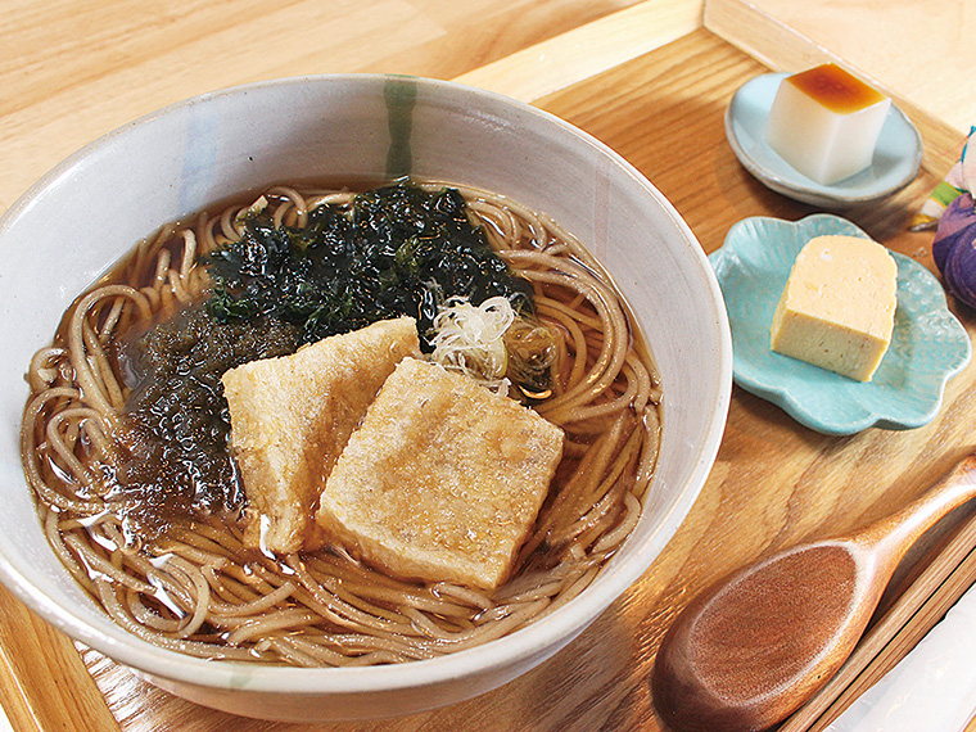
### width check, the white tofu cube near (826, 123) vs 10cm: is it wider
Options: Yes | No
No

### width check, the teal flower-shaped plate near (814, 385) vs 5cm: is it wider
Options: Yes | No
Yes

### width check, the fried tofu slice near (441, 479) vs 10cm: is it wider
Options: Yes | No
No

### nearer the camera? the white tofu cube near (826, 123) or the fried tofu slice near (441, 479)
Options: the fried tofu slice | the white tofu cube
the fried tofu slice

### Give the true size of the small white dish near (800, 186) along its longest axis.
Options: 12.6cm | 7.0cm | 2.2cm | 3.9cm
7.0cm

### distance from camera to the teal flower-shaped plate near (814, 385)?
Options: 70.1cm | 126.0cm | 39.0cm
39.0cm

